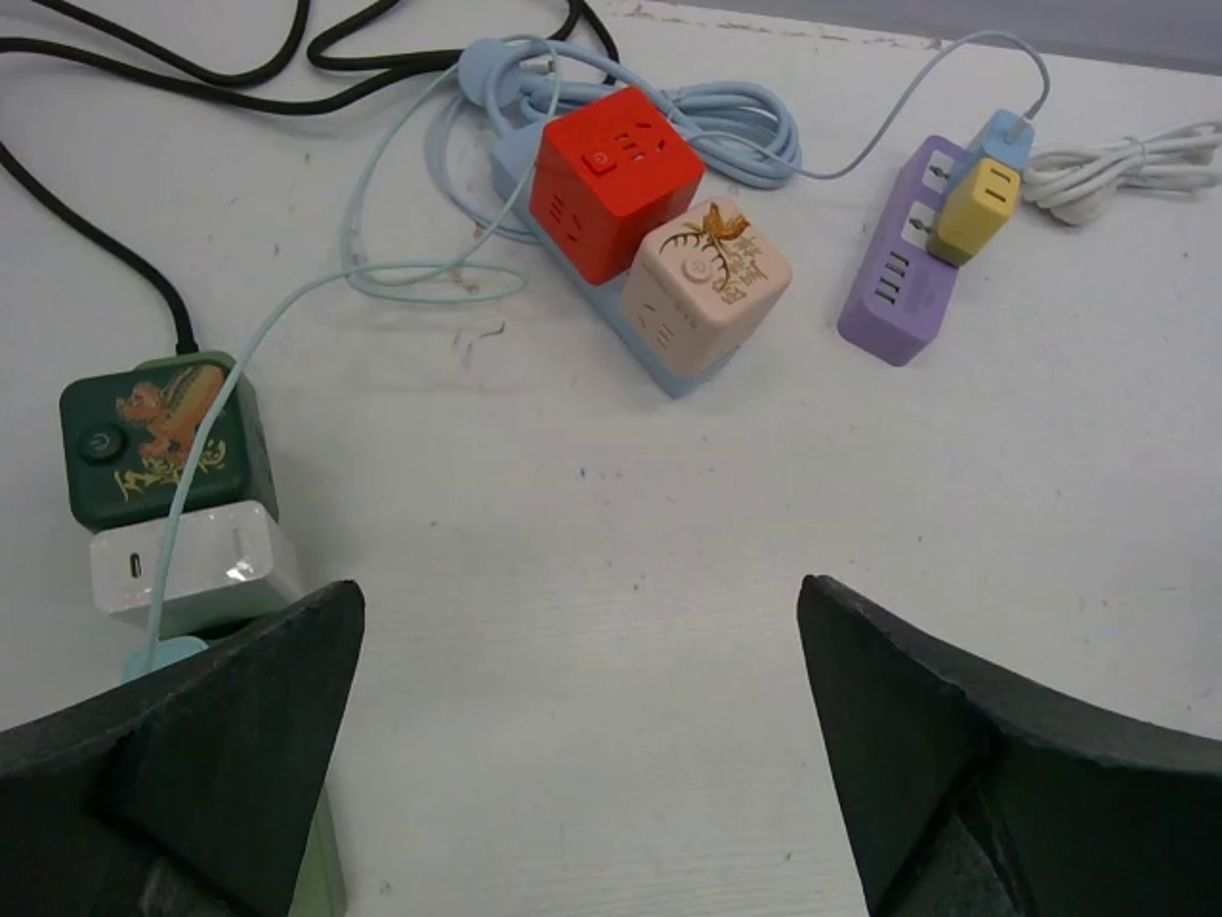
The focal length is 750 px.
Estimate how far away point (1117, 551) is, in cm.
42.9
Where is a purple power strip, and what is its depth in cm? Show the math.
Pixel: (898, 304)
Edge pixels: (875, 234), (953, 265)
Size in pixels = √((953 - 875)² + (265 - 234)²) = 84 px
True size ≈ 4.9 cm
Distance from the camera = focal length × true size / size in pixels = 750 × 4.9 / 84 = 43.8 cm
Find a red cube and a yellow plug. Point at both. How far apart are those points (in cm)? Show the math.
Red cube: pixel (617, 172), depth ≈ 33.9 cm
Yellow plug: pixel (982, 201), depth ≈ 39.8 cm
Gap across the image ≈ 19.7 cm
Depth gap = 39.8 - 33.9 = 5.9 cm
Distance = √(gap across the image² + depth gap²) = √(19.7² + 5.9²) = 20.6 cm
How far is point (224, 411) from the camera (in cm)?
26.5
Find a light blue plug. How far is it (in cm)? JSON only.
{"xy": [990, 144], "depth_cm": 42.3}
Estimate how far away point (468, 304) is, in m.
0.399
